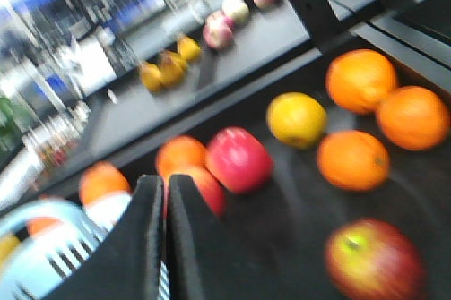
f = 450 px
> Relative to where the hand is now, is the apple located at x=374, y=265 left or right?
right
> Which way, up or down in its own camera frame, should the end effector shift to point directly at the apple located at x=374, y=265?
down
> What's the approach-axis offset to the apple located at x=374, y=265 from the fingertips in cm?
around 19.6 centimeters
